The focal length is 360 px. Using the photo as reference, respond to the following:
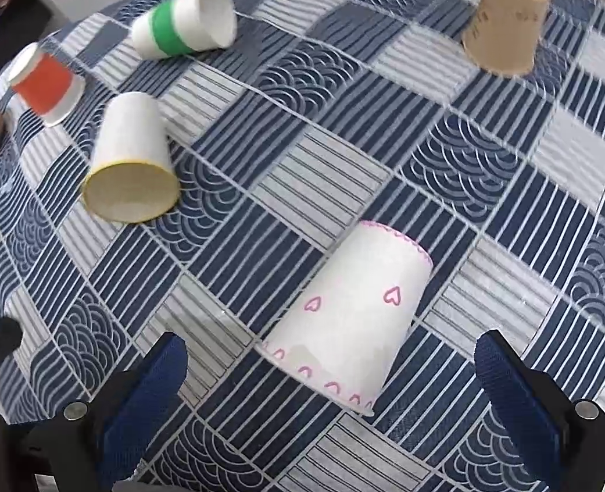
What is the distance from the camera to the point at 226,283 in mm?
253

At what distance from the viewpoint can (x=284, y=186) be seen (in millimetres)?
262

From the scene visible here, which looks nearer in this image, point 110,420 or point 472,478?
point 110,420

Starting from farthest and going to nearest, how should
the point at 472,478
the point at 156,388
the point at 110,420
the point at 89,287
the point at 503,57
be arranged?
the point at 89,287
the point at 503,57
the point at 472,478
the point at 156,388
the point at 110,420

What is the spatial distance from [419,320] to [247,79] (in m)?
0.247

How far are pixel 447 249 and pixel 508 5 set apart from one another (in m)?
0.193

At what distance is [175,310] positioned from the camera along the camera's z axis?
0.839 ft

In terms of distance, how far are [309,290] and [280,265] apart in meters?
0.064

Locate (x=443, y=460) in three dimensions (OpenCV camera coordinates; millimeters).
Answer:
(90, 143, 191)

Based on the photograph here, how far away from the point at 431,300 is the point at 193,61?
31.2 cm

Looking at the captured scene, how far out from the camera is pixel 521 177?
0.749ft

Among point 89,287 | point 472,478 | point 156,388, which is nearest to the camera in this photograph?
point 156,388

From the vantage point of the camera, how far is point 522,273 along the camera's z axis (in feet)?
0.699

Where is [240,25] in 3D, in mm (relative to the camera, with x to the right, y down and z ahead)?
(-69, -228, 319)

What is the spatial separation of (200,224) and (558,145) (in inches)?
11.65

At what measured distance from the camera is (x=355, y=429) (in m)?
0.210

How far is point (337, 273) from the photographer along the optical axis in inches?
7.18

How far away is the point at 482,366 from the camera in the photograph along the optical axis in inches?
4.09

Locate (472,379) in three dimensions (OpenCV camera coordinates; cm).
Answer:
(11.0, 8.9, 20.4)

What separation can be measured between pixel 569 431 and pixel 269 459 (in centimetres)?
20.7

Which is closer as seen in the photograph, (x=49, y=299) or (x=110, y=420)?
(x=110, y=420)

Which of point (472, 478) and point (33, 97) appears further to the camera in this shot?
point (33, 97)

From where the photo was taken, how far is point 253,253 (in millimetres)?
254
